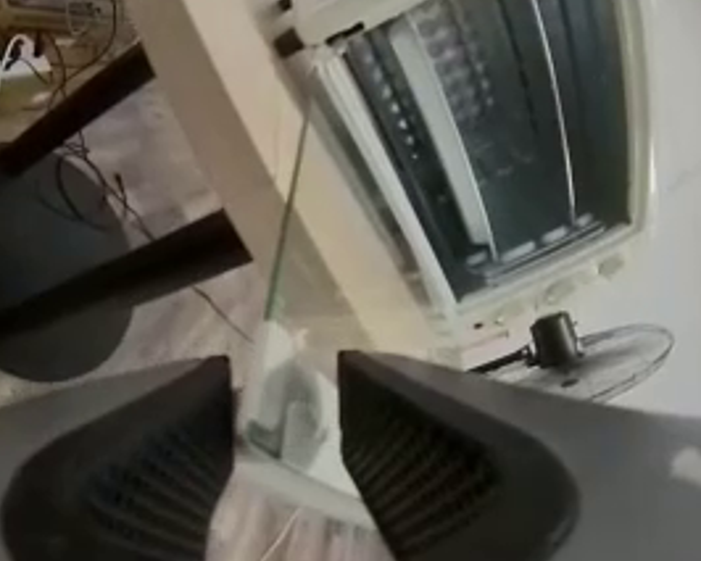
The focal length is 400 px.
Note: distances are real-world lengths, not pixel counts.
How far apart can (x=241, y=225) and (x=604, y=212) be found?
423 millimetres

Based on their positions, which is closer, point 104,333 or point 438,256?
point 438,256

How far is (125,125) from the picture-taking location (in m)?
1.070

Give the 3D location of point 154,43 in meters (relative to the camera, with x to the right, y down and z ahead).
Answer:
(-0.071, -0.086, 0.116)

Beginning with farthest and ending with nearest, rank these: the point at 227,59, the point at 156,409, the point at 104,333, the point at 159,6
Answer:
1. the point at 104,333
2. the point at 227,59
3. the point at 159,6
4. the point at 156,409

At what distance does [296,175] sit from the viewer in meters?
0.158

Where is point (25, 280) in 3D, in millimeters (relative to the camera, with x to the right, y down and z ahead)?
(-658, 38, 663)

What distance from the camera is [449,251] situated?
456mm

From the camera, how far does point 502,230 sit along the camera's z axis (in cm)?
46.8

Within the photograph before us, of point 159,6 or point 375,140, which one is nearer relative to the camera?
point 159,6

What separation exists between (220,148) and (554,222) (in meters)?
0.417

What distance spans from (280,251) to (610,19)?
30.8 cm

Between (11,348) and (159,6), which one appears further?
(11,348)

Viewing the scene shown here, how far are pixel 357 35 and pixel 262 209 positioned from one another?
150 millimetres

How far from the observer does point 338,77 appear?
0.232 meters

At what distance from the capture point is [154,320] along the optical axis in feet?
3.368

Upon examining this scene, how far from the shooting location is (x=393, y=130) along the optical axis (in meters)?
0.327

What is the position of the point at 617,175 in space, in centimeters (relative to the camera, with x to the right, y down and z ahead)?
(27.5, -9.1, 37.0)

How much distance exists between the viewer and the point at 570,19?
11.04 inches

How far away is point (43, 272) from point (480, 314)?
0.836 meters

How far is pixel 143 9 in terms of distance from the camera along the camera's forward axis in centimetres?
11.1

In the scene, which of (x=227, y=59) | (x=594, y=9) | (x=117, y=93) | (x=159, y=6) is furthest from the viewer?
(x=117, y=93)

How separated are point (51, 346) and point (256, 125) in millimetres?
825
